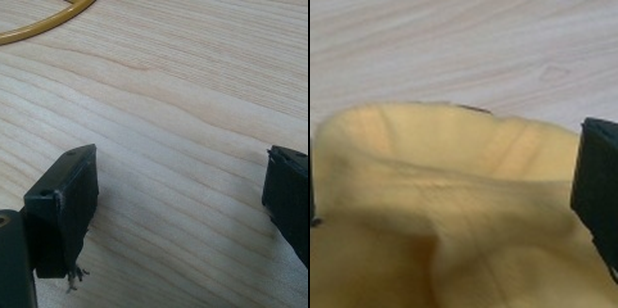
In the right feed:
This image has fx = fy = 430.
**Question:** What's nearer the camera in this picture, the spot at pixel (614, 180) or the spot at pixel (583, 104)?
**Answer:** The spot at pixel (614, 180).

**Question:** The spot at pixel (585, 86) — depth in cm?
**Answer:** 29.6 centimetres.

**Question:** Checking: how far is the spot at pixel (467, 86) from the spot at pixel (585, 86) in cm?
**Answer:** 7.7 centimetres.

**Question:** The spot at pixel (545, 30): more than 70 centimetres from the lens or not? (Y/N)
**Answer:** N.

